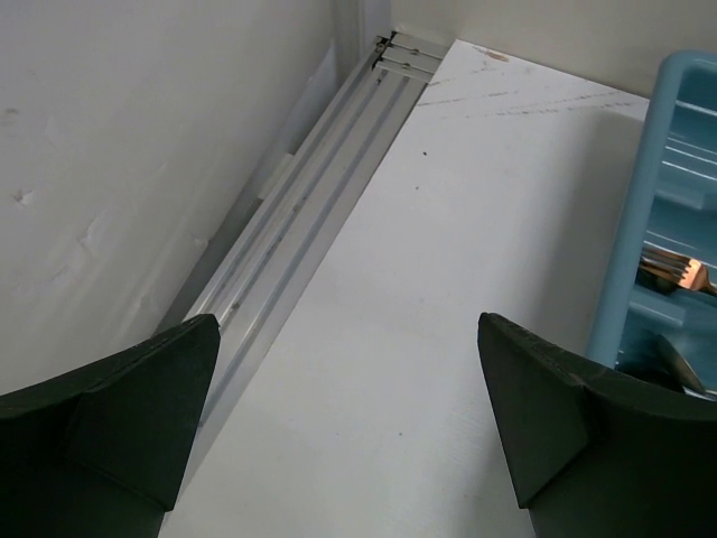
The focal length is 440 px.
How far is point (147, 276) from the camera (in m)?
0.417
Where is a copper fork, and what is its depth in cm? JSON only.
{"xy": [680, 269], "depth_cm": 39.1}
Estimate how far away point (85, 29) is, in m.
0.267
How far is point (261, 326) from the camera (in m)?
0.412
